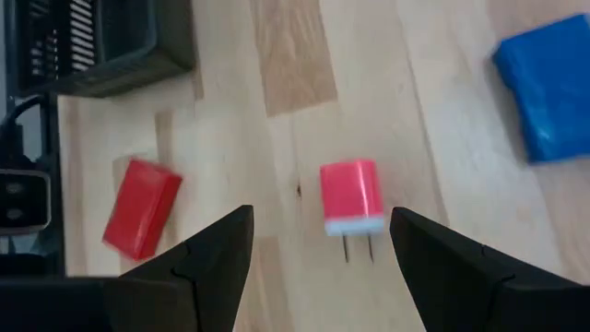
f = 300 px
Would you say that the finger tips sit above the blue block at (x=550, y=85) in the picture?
No

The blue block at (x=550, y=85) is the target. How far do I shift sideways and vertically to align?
Right: 104 mm, up: 44 mm

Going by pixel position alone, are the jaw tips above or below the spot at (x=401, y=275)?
Above

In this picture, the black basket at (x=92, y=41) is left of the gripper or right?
Left

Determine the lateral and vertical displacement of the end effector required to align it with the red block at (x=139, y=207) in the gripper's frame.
Left: 113 mm, down: 37 mm

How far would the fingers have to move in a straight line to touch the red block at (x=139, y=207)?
142 mm

